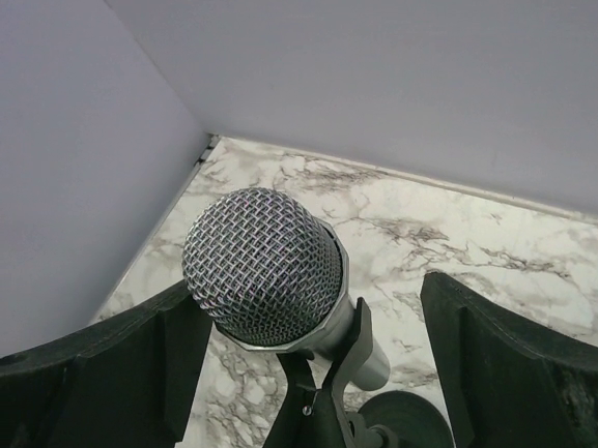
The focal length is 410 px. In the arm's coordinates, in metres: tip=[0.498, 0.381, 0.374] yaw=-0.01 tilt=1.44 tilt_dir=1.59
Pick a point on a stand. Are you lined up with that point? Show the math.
Stand: pixel (397, 435)
Spot straight below the gripper: (317, 283)
Error right in the image ≈ -0.015 m, after correcting for the viewing angle (in raw pixels, the point is right of the landing spot)
Error up in the image ≈ -0.018 m
Image right, in the arm's axes = (cos(yaw), sin(yaw)) = (cos(-0.01), sin(-0.01)) = (1.000, -0.010)
Image up, in the arm's axes = (-sin(yaw), cos(yaw)) = (0.010, 1.000)
Move = error right × image right + error up × image up = -0.015 × (1.000, -0.010) + (-0.018) × (0.010, 1.000) = (-0.015, -0.018) m
Goal = tip + move = (0.498, 0.381) + (-0.015, -0.018) = (0.483, 0.363) m
Distance to move = √((-0.015)² + (-0.018)²) = 0.023 m
Lined up (within 0.02 m)? 0.023 ≥ 0.02, so no
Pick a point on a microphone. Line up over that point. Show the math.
Microphone: pixel (265, 266)
Spot straight below the gripper: (317, 283)
Error right in the image ≈ -0.003 m
Error up in the image ≈ -0.012 m, after correcting for the viewing angle (in raw pixels, the point is above the landing spot)
Image right, in the arm's axes = (cos(yaw), sin(yaw)) = (cos(-0.01), sin(-0.01)) = (1.000, -0.010)
Image up, in the arm's axes = (-sin(yaw), cos(yaw)) = (0.010, 1.000)
Move = error right × image right + error up × image up = -0.003 × (1.000, -0.010) + (-0.012) × (0.010, 1.000) = (-0.003, -0.012) m
Goal = tip + move = (0.498, 0.381) + (-0.003, -0.012) = (0.495, 0.369) m
Distance to move = √((-0.003)² + (-0.012)²) = 0.012 m
Lined up before moving (within 0.02 m)? 0.012 < 0.02, so yes
